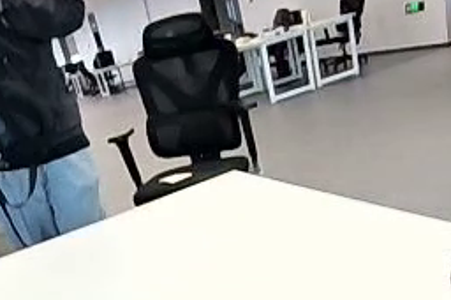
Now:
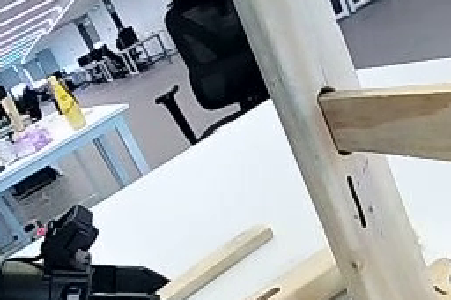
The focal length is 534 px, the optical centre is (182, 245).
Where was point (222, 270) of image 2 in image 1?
out of view
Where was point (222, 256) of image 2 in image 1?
out of view
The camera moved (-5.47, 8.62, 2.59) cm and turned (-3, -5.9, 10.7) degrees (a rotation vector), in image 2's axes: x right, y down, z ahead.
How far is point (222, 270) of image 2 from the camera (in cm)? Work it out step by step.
In image 1: out of view, so can't triangulate
Depth by eye ≈ 46.9 cm
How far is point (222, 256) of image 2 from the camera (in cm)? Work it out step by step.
In image 1: out of view, so can't triangulate
Depth by eye ≈ 47.2 cm
